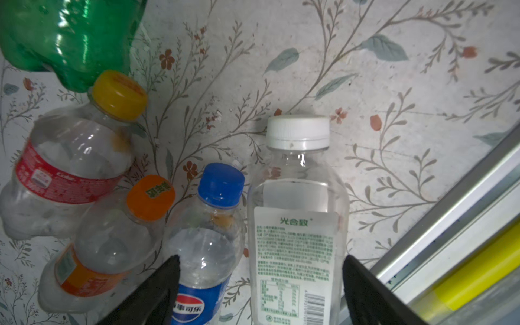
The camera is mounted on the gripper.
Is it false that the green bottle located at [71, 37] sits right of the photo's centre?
yes
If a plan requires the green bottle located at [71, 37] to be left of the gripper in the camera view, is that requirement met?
yes
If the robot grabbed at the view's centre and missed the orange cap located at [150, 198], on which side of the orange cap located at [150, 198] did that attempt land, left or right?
right
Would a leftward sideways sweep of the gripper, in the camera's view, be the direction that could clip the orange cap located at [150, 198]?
yes
